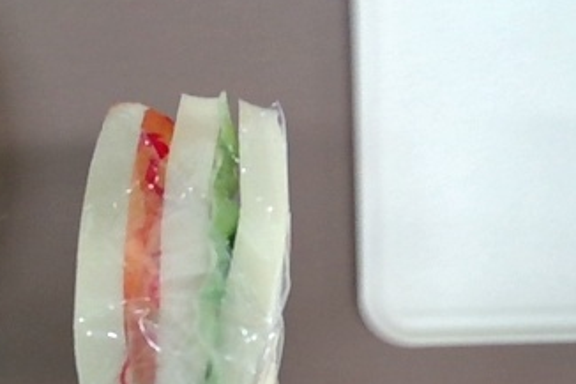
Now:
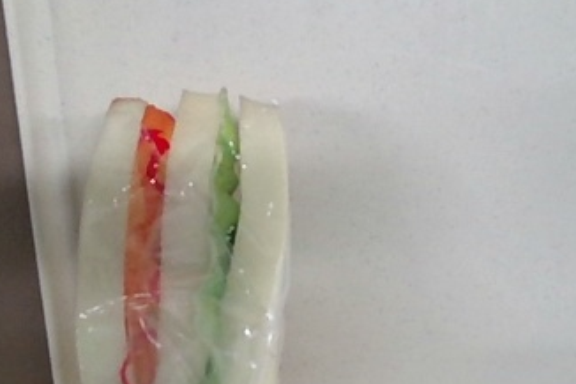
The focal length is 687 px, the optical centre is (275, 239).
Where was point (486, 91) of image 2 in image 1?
out of view
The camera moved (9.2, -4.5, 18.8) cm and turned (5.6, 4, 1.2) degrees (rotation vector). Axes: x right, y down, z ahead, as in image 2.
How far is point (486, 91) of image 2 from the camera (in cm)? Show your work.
Match in image 1: out of view, so can't triangulate
Depth ≈ 21.6 cm
